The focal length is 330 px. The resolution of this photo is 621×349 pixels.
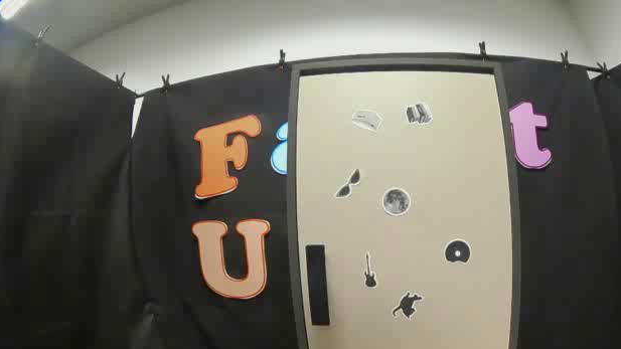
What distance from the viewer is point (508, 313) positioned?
0.419 meters

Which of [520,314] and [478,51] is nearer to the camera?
[520,314]

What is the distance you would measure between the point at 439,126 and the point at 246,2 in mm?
1495

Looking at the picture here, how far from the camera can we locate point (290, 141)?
0.573 metres

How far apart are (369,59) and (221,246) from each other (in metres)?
0.851

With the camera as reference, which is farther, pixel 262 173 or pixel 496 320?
pixel 262 173

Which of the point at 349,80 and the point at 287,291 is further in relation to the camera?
the point at 287,291

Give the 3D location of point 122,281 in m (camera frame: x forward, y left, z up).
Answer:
(1.005, 0.715, -0.385)

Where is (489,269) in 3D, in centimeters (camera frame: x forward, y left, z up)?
(44.5, -28.1, -16.8)

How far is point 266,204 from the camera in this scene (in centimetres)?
109.0

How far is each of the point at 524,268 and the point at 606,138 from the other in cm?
64.8

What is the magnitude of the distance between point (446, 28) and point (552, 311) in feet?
4.577

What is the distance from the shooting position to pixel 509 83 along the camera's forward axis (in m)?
0.963

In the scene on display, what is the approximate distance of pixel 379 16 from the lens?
1340mm

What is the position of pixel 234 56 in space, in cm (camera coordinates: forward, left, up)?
(138.0, 36.9, 61.0)

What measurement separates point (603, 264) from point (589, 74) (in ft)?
2.830

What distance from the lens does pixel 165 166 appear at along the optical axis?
4.033ft

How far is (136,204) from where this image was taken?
116.0cm

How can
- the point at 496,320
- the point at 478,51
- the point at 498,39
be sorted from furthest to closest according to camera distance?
the point at 498,39, the point at 478,51, the point at 496,320

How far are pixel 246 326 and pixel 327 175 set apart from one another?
2.676 ft

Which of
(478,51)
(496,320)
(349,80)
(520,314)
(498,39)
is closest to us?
(496,320)

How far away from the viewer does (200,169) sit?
119.3 cm

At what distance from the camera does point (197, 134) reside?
123.2 centimetres
